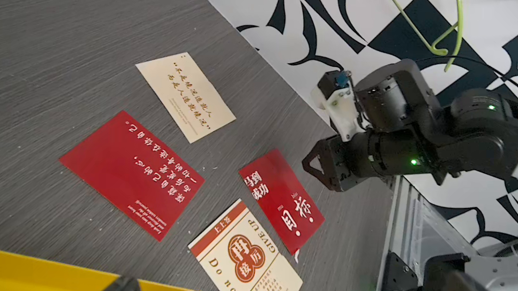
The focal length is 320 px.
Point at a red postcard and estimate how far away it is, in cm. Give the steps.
Location: (123, 162)
Endpoints: (90, 135), (183, 209)
Apparent size = sqrt((183 - 90)**2 + (209 - 135)**2) = 119 px
Physical size ~ 14.2 cm
Depth = focal length * physical size / apparent size = 320 * 14.2 / 119 = 38.2 cm
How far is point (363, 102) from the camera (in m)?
0.345
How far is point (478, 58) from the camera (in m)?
0.601
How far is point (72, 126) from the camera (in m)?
0.385
